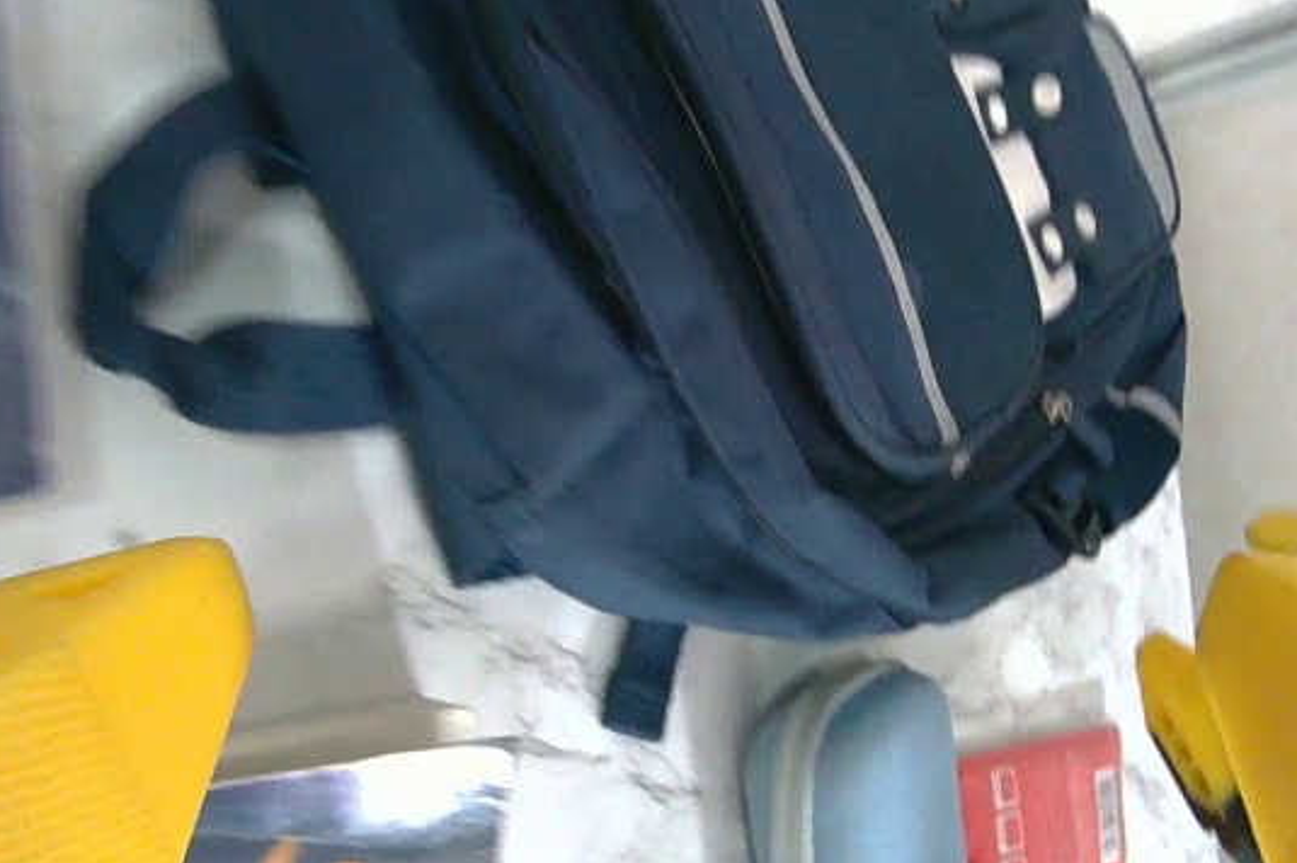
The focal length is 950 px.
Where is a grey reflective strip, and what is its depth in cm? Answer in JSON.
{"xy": [1109, 49], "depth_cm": 47.5}
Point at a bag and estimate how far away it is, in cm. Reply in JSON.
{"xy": [687, 76], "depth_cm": 23.5}
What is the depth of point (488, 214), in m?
0.19
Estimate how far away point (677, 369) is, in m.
0.21
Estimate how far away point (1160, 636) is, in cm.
38.7
